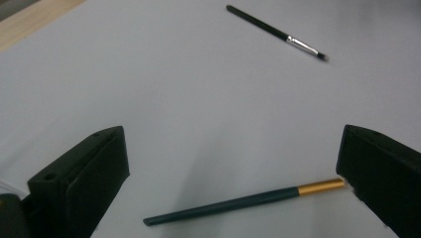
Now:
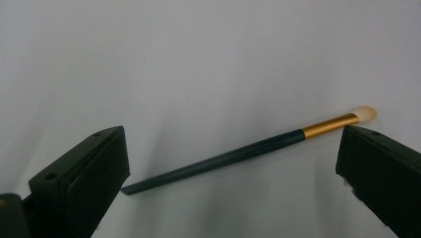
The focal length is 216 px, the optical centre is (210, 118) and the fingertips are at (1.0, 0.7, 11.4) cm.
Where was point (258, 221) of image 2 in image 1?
out of view
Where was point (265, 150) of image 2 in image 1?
[265, 200]
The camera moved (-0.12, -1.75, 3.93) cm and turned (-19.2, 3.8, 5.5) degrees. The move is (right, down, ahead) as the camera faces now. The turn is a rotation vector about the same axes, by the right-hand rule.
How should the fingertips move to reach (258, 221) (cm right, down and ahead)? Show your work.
In image 1: out of view, so can't triangulate
Estimated depth ≈ 12.0 cm
Right of the camera = (x − centre x) × depth / focal length = (258 − 210) × 12.0 / 216 = 2.7 cm
Down from the camera = (y − centre y) × depth / focal length = (221 − 118) × 12.0 / 216 = 5.7 cm
From the fingertips = (right, down, depth) − fingertips = (2.7, 5.7, 12.0) − (1.0, 0.7, 11.4) = (1.7, 5.0, 0.6) cm
Between the fingers? no
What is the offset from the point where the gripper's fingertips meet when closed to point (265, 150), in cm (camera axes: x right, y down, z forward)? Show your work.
In image 1: (265, 200)
Lens distortion: small
Corrected for the turn = (265, 200) rotated by (19.2, -3.8, -5.5) degrees = (251, 119)
Disparity in y = 119 − 150 = -31 px
Pixels from centre = 119 − 118 = 1 px
Depth = (focal length × move down − pixels from centre × move ahead) / disparity = (216 × (-1.75) − 1 × 3.93) / (-31) = (-378 − 3.93) / (-31) = -381.93 / (-31) = 12.3 cm
Right of the camera = (x − centre x) × depth / focal length = (265 − 210) × 12.3 / 216 = 3.1 cm
Down from the camera = (y − centre y) × depth / focal length = (150 − 118) × 12.3 / 216 = 1.8 cm
From the fingertips = (right, down, depth) − fingertips = (3.1, 1.8, 12.3) − (1.0, 0.7, 11.4) = (2.1, 1.1, 0.9) cm
Between the fingers? maybe
